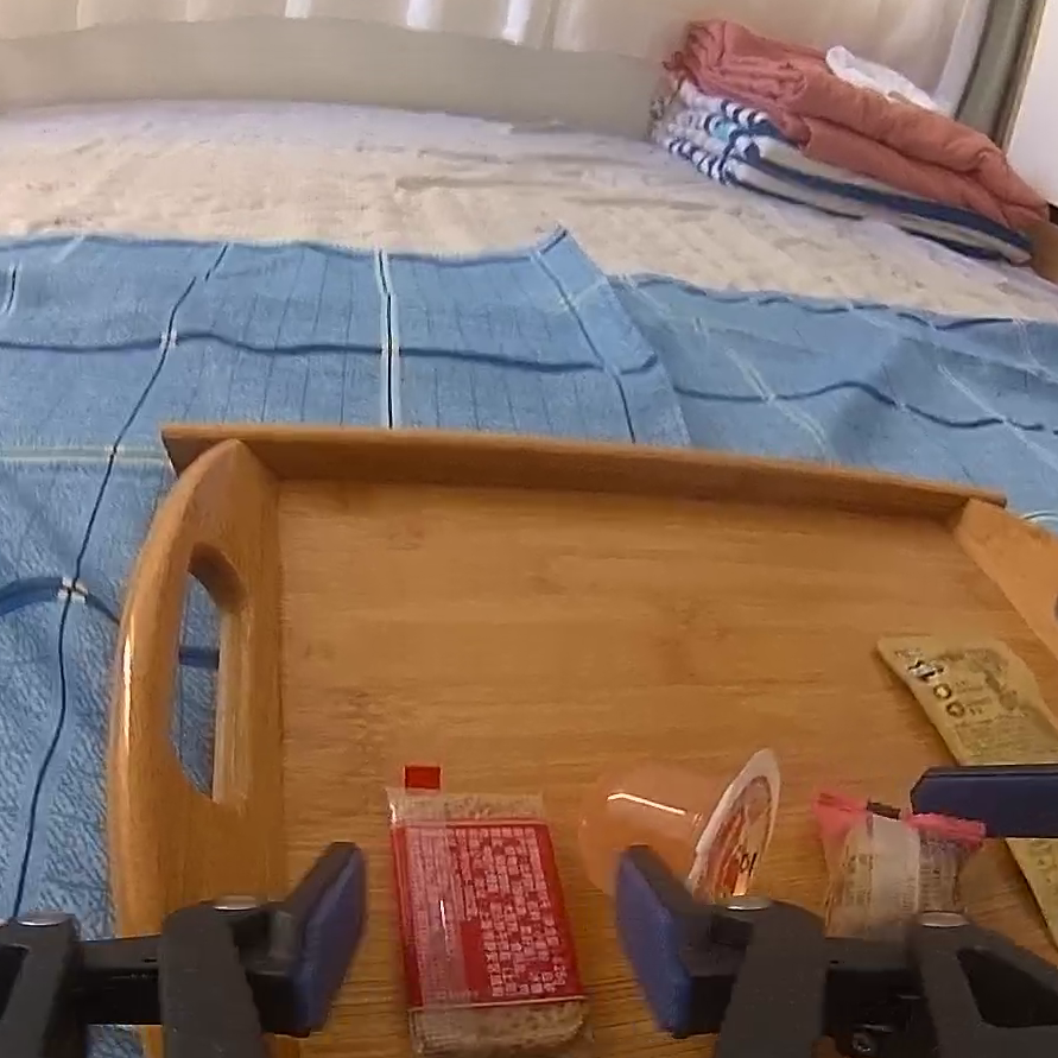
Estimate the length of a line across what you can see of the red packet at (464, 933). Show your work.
Real size ≈ 3.4 cm
Edge pixels: (402, 939), (569, 923)
Size in pixels = √((569 − 402)² + (939 − 923)²) = 168 px
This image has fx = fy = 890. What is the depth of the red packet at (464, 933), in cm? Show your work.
Depth = focal length × real size / size in pixels = 890 × 3.4 / 168 = 18.0 cm
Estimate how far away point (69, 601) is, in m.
0.232
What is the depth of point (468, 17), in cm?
113.0
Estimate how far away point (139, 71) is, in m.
1.096
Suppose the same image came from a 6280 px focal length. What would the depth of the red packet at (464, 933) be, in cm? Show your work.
Depth = focal length × real size / size in pixels = 6280 × 3.4 / 168 = 127.1 cm
